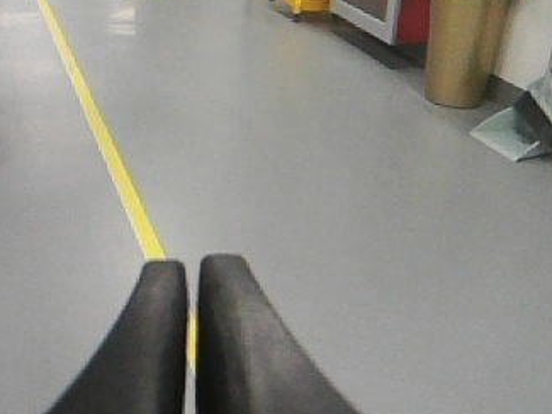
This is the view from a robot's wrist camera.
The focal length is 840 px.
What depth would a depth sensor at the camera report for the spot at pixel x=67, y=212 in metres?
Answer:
Estimated at 2.29 meters.
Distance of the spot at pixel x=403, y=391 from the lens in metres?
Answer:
Roughly 1.79 meters.
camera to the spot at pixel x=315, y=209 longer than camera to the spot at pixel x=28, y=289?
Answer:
Yes
